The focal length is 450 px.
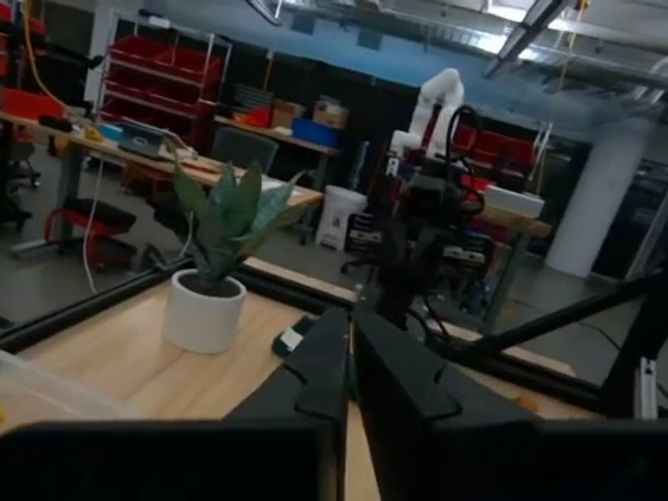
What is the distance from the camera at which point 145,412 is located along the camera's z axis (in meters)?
0.42

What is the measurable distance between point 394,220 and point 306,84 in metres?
4.68

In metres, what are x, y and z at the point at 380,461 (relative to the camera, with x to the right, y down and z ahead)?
(0.009, 0.039, 0.083)

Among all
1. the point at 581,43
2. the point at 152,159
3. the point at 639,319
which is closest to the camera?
the point at 639,319

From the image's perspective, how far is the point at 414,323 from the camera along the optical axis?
787 millimetres

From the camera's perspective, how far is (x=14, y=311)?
82.61 inches

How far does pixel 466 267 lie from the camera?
58.9 cm

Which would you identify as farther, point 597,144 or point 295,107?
point 597,144

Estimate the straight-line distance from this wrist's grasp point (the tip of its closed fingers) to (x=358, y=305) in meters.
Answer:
0.72

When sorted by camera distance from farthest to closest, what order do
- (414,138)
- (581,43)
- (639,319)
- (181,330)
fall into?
1. (581,43)
2. (414,138)
3. (639,319)
4. (181,330)

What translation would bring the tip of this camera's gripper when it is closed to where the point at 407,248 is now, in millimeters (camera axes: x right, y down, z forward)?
(85, -23, 451)

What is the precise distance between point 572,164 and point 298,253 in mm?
3298

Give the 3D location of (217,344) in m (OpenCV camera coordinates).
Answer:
(-0.147, 0.119, 0.561)

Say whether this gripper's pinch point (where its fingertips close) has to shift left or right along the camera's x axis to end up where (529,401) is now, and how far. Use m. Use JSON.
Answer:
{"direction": "right", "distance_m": 0.227}

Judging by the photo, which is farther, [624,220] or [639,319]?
[624,220]

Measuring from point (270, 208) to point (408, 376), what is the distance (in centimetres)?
52.4

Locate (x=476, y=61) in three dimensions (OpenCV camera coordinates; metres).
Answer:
(1.595, -2.119, 5.153)

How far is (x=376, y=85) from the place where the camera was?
482.5cm

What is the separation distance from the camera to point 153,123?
4.87 metres

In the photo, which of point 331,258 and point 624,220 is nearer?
point 331,258

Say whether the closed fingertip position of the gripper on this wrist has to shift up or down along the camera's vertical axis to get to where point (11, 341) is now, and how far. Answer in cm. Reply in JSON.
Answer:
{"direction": "down", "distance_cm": 7.3}

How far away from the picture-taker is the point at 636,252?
17.182 feet

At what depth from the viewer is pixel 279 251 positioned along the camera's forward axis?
4.51 metres

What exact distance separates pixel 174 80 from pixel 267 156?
2.23 metres

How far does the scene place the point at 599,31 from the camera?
4071 millimetres

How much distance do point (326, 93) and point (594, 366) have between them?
140.76 inches

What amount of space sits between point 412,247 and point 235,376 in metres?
0.27
